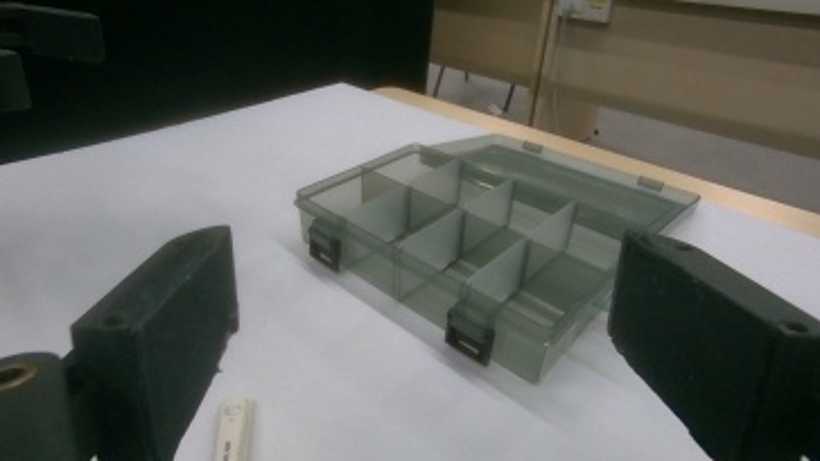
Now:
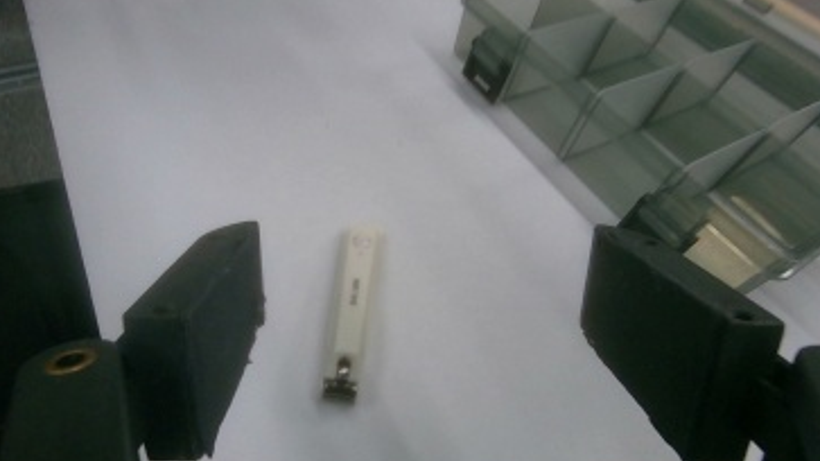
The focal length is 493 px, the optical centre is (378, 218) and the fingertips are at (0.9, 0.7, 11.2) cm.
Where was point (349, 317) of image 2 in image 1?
out of view
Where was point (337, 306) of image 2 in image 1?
out of view
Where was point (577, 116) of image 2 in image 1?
[393, 267]
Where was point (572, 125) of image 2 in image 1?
[393, 274]
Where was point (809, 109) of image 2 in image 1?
[558, 216]
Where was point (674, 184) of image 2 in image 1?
[465, 296]
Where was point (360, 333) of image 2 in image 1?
out of view
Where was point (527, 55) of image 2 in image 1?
[348, 231]
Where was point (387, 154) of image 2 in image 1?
[253, 334]
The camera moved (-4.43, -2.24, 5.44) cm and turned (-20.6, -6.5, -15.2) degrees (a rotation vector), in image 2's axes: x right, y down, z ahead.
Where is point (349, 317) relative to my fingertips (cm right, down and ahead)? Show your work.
In image 1: out of view, so can't triangulate
Estimated depth ≈ 17.0 cm
Right of the camera = (x − centre x) × depth ÷ focal length = (349 − 378) × 17.0 ÷ 493 = -1.0 cm
Down from the camera = (y − centre y) × depth ÷ focal length = (317 − 218) × 17.0 ÷ 493 = 3.4 cm
From the fingertips = (right, down, depth) − fingertips = (-1.0, 3.4, 17.0) − (0.9, 0.7, 11.2) = (-1.9, 2.7, 5.8) cm
If I closed now, would that point be between the fingertips? no
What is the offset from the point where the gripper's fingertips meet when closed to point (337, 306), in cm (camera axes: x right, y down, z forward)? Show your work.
In image 1: out of view, so can't triangulate
Estimated depth ≈ 17.6 cm
Right of the camera = (x − centre x) × depth ÷ focal length = (337 − 378) × 17.6 ÷ 493 = -1.5 cm
Down from the camera = (y − centre y) × depth ÷ focal length = (306 − 218) × 17.6 ÷ 493 = 3.1 cm
From the fingertips = (right, down, depth) − fingertips = (-1.5, 3.1, 17.6) − (0.9, 0.7, 11.2) = (-2.4, 2.4, 6.4) cm
If I closed now, would that point be between the fingertips? no
